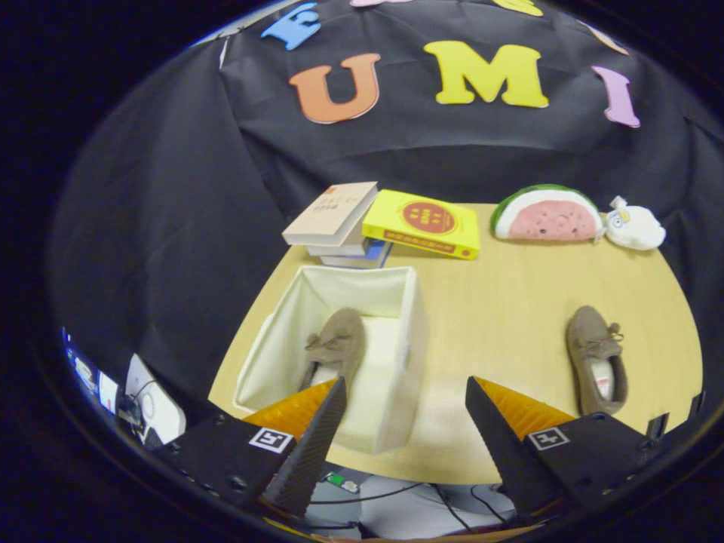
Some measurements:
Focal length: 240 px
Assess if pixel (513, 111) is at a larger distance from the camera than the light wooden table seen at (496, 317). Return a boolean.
True
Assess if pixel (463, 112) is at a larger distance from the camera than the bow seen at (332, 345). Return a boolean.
True
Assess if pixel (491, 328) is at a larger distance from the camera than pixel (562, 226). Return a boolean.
False
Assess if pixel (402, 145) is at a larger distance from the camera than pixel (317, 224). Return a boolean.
True
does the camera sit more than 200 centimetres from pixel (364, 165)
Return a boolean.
False
